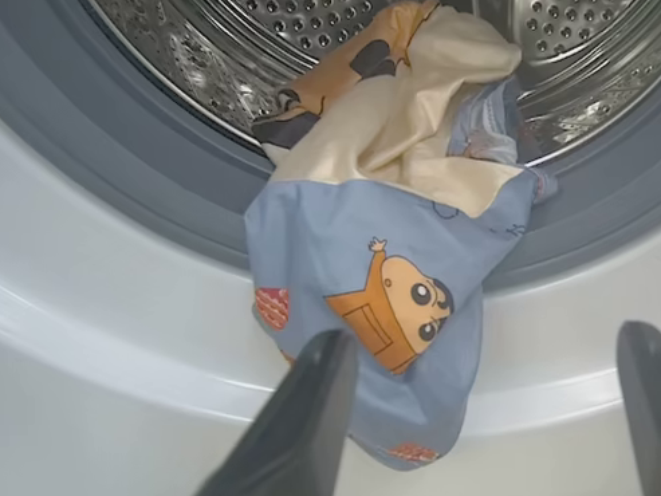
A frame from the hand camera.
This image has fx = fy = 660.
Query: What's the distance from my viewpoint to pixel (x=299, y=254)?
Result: about 26.4 cm
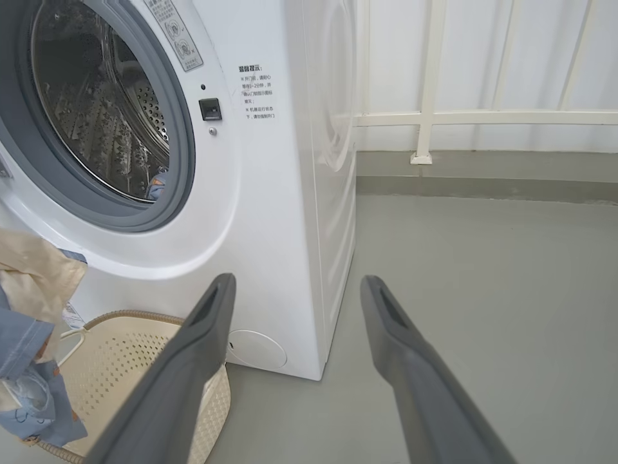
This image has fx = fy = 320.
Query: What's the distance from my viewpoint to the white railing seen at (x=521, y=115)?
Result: about 91.5 cm
